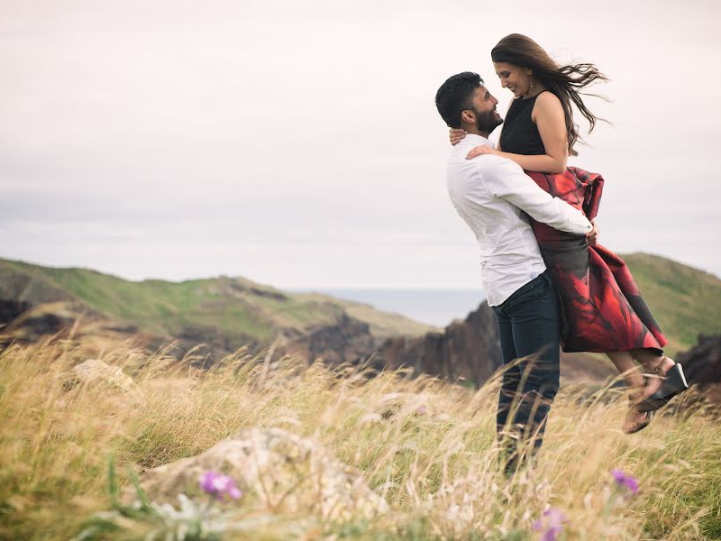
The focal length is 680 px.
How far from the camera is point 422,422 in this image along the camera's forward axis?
18.8 ft

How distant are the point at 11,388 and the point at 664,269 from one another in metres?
31.1

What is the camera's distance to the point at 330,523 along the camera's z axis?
2.95m

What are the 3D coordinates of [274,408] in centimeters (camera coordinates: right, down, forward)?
(-72, 116, 573)

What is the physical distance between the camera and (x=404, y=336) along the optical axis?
32652mm

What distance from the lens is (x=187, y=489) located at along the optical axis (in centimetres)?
305

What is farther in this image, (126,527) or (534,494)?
(534,494)

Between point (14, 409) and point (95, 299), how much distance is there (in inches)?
2025

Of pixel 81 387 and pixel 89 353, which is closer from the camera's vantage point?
pixel 81 387

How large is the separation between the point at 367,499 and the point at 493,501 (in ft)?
2.34

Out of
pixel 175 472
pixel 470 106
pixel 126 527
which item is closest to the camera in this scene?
pixel 126 527

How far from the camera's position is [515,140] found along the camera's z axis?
4616 millimetres

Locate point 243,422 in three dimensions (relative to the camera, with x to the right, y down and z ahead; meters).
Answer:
(-0.89, 1.15, 5.18)

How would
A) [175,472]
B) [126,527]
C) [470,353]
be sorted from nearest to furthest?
[126,527], [175,472], [470,353]

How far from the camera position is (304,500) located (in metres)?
3.05

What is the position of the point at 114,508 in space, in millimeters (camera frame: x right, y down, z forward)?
(-997, 964, 2778)

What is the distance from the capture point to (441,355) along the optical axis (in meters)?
29.2

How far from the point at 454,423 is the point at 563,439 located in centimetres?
94

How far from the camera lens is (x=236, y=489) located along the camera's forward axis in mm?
2837

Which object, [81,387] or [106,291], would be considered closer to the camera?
[81,387]

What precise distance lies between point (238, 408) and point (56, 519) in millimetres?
2848

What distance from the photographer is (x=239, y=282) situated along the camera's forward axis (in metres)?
61.1

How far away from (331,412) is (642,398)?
225 cm
